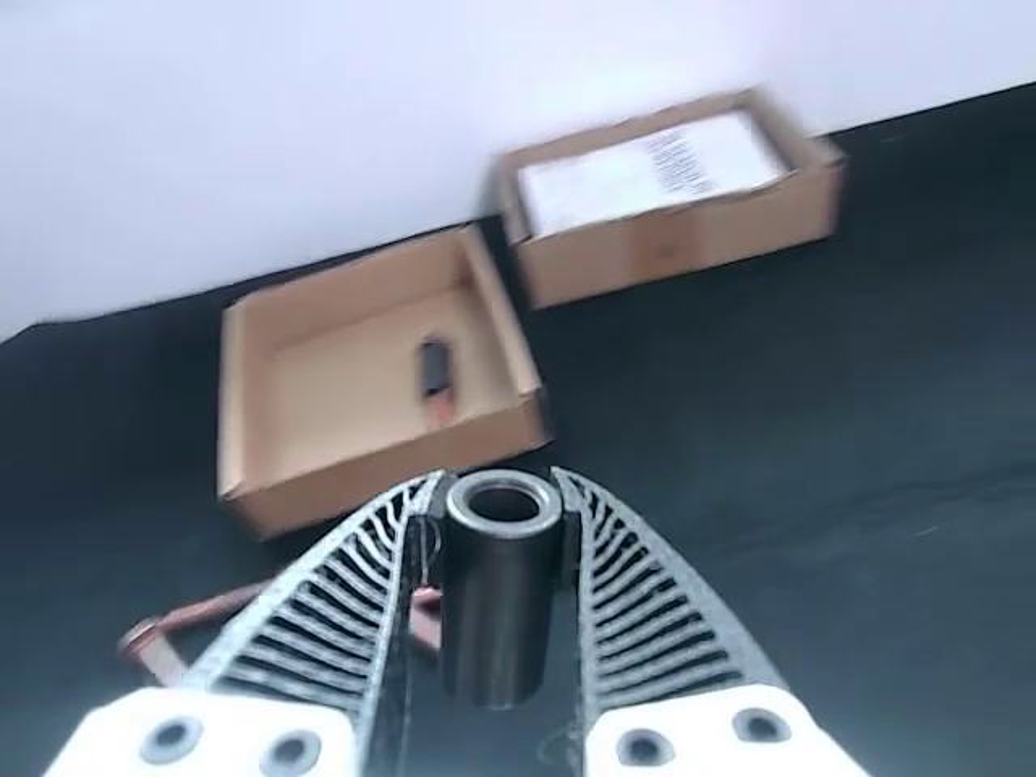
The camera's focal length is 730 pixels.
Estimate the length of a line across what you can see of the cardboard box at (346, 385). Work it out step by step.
Real size ~ 16.3 cm
Edge pixels: (220, 428), (521, 328)
Size in pixels = sqrt((521 - 220)**2 + (428 - 328)**2) = 317 px
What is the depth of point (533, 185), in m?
0.483
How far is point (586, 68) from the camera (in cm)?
47.2
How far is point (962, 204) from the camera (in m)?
0.435
